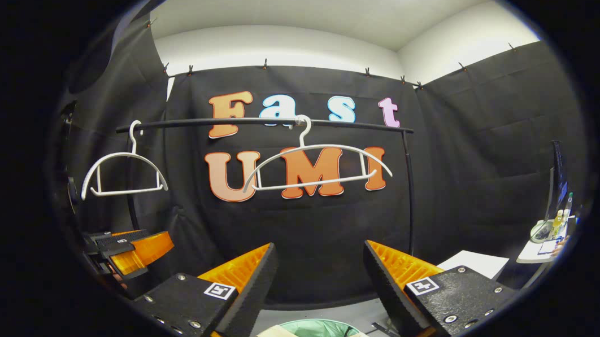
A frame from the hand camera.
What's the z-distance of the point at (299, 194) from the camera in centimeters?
It's roughly 101.3 cm from the lens.
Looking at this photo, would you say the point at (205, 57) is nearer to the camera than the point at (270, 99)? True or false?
False.
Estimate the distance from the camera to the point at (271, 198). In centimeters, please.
98.7 cm, roughly.
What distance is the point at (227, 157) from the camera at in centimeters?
Maybe 95.8 cm.
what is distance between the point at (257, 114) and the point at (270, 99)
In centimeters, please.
Close to 14.3 cm.
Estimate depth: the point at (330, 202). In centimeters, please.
It's 103.6 cm away.
